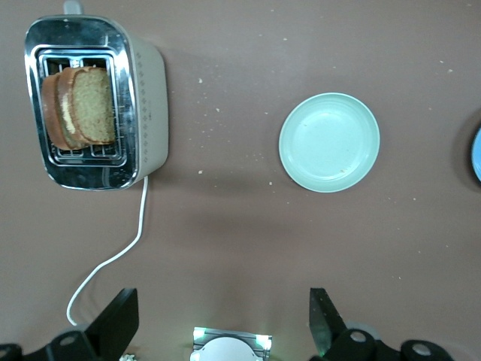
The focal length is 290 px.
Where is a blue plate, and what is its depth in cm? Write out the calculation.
Position in the image: (329, 134)
Edges: (293, 178), (365, 106)
Apparent size = √((365 − 293)² + (178 − 106)²) = 102 px
Physical size ≈ 19.7 cm
Depth = focal length × physical size / apparent size = 290 × 19.7 / 102 = 56.0 cm
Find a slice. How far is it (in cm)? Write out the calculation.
Position in the image: (84, 86)
Edges: (82, 67), (89, 143)
Apparent size = √((89 − 82)² + (143 − 67)²) = 76 px
Physical size ≈ 9.9 cm
Depth = focal length × physical size / apparent size = 290 × 9.9 / 76 = 37.8 cm
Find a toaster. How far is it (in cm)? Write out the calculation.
Position in the image: (69, 39)
Edges: (89, 15), (107, 190)
Apparent size = √((107 − 89)² + (190 − 15)²) = 176 px
Physical size ≈ 24.3 cm
Depth = focal length × physical size / apparent size = 290 × 24.3 / 176 = 40.0 cm
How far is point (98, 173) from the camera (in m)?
0.442
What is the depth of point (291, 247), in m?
0.658
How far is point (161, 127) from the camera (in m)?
0.543
